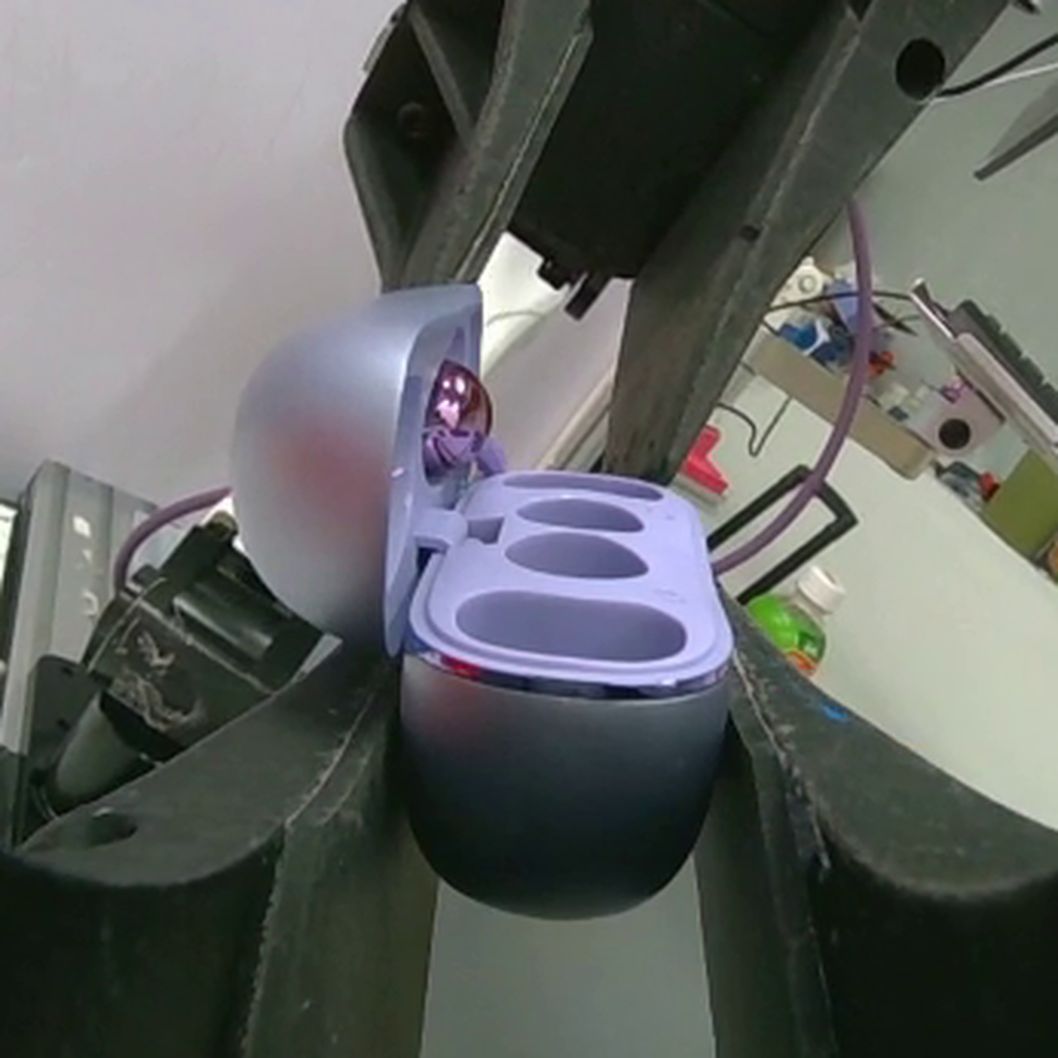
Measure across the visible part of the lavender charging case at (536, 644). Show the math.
Actual span ≈ 5.3 cm
Edges: (343, 320), (673, 874)
Apparent span = √((673 - 343)² + (874 - 320)²) = 645 px
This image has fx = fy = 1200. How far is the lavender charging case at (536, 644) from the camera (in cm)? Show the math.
Depth = focal length · actual span / apparent span = 1200 · 5.3 / 645 = 9.9 cm
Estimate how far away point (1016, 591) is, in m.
2.528
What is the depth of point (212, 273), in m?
0.713
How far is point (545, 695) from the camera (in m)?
0.087
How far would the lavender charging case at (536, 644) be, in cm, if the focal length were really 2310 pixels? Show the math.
Depth = focal length · actual span / apparent span = 2310 · 5.3 / 645 = 19.0 cm
